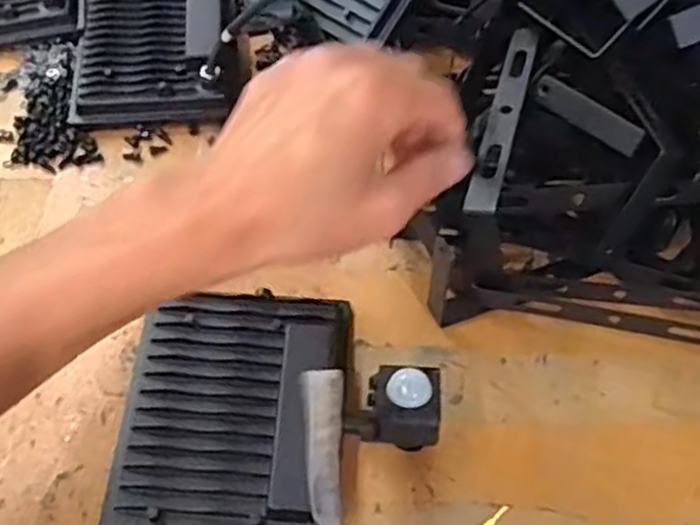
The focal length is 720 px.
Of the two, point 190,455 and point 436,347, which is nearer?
point 190,455

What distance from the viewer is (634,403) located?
0.437 m

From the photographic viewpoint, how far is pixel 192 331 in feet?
1.417

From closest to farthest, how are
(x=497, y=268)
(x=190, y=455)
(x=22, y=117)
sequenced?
(x=190, y=455) < (x=497, y=268) < (x=22, y=117)

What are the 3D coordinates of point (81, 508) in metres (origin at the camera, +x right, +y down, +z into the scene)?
(-0.149, 0.137, 0.387)

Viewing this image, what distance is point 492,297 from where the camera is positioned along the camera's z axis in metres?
0.464

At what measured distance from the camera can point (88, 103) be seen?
54.9 cm

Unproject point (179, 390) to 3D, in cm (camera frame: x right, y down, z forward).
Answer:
(-10.0, 7.5, 41.3)

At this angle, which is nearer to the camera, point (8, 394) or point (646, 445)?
point (8, 394)

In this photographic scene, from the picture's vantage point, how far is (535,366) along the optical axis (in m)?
0.450

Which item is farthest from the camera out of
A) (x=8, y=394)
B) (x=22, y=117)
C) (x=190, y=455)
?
(x=22, y=117)

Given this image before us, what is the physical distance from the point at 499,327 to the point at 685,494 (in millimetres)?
144

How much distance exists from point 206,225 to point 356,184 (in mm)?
61

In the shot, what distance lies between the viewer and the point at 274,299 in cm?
44.8

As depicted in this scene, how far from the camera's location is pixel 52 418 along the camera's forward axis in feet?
1.370

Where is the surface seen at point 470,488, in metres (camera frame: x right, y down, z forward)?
(0.067, 0.127, 0.397)

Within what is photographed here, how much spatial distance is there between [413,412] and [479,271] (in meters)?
0.120

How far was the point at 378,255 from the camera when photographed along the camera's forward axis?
498mm

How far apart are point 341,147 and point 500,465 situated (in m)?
0.223

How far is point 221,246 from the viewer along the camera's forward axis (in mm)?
279

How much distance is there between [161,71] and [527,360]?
35.0 centimetres

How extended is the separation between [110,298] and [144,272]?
0.053 feet
